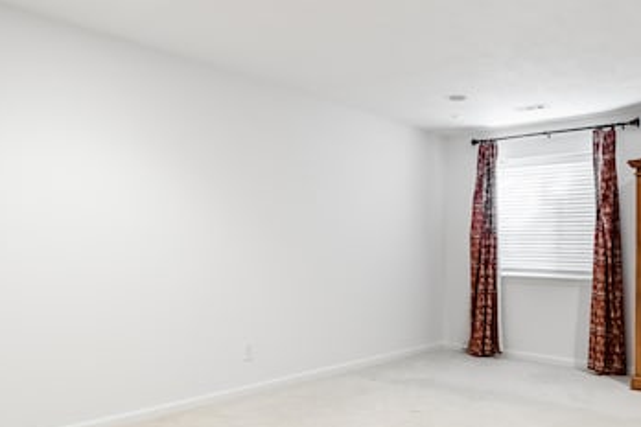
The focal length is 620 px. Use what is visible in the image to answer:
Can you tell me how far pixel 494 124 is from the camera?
19.7 feet

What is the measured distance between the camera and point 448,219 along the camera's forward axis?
665 centimetres

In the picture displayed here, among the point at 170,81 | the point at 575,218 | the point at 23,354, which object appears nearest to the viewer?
the point at 23,354

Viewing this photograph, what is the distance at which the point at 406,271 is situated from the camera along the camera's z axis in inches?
244

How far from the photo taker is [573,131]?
566 centimetres

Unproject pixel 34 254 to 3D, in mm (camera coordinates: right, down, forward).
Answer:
(-1564, 238, 3699)

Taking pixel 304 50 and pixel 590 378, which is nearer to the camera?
pixel 304 50

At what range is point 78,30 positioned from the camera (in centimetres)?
391

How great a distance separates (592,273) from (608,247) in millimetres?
358

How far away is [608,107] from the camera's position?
17.0 feet

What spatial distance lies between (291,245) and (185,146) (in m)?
1.20

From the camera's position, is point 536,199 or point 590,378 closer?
point 590,378

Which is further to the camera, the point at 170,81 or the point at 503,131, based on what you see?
the point at 503,131

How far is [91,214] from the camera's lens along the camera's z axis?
12.9 ft

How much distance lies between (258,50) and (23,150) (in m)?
1.48

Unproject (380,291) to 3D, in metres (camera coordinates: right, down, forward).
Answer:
(0.58, 0.75, 5.90)

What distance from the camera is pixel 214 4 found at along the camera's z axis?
134 inches

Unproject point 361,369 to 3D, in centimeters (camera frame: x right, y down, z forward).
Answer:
(39, 141, 556)

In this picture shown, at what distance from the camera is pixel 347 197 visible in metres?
5.61

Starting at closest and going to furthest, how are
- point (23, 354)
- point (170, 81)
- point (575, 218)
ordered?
point (23, 354), point (170, 81), point (575, 218)

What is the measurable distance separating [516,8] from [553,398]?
111 inches

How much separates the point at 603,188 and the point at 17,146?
4454 mm

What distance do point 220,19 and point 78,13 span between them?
76 cm
